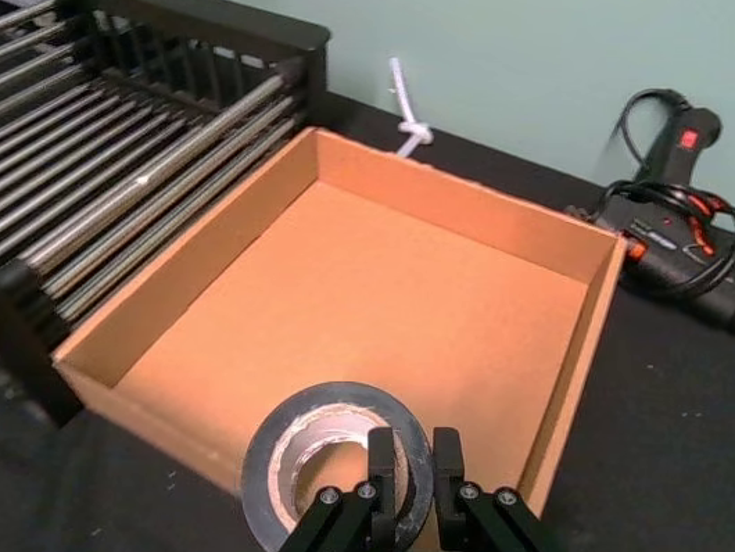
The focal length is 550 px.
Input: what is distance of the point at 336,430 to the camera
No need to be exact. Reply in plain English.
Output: Seen from the camera, the point at 336,430 lies at a depth of 8 inches.
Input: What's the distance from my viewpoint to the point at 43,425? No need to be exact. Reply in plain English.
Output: The scene depth at the point at 43,425 is 10 inches.
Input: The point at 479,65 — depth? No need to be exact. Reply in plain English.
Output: The point at 479,65 sits 15 inches from the camera.
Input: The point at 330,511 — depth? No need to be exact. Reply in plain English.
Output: The camera is separated from the point at 330,511 by 6 inches.
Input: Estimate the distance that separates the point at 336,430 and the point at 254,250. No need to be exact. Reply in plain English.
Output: Going straight from the point at 336,430 to the point at 254,250 covers 7 inches.
